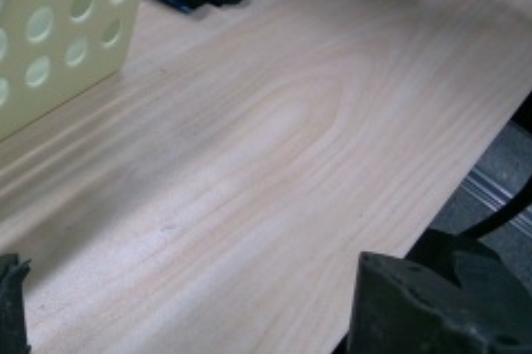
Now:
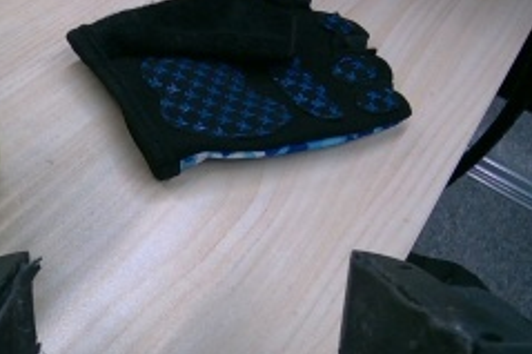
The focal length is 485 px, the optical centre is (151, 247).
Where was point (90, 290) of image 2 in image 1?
[195, 172]
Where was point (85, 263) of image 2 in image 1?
[192, 152]
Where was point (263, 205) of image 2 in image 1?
[338, 134]
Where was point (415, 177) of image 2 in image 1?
[466, 133]
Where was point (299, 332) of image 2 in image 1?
[364, 232]
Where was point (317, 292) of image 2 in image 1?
[379, 205]
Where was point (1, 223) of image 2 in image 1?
[123, 111]
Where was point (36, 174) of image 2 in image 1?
[151, 79]
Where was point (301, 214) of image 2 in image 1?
[369, 145]
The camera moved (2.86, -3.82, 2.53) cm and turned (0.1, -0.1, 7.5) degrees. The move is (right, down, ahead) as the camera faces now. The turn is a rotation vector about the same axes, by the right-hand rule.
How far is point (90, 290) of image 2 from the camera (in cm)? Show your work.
Match in image 1: (195, 172)
Lens distortion: small
Without the rotation = (195, 172) rotated by (-0.1, 0.1, -7.5) degrees = (186, 168)
Disparity in y = 168 - 290 = -122 px
Pixels from centre = 168 - 247 = -79 px
Depth = (focal length · move down - pixels from centre · move ahead) / disparity = (485 · (-3.82) - (-79) · 2.53) / (-122) = (-1852.7 - (-199.87)) / (-122) = -1652.83 / (-122) = 13.5 cm
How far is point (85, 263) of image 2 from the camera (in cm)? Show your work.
Match in image 1: (192, 152)
Lens distortion: small
Without the rotation = (192, 152) rotated by (-0.1, 0.1, -7.5) degrees = (180, 148)
Disparity in y = 148 - 263 = -115 px
Pixels from centre = 148 - 247 = -99 px
Depth = (focal length · move down - pixels from centre · move ahead) / disparity = (485 · (-3.82) - (-99) · 2.53) / (-115) = (-1852.7 - (-250.47)) / (-115) = -1602.23 / (-115) = 13.9 cm
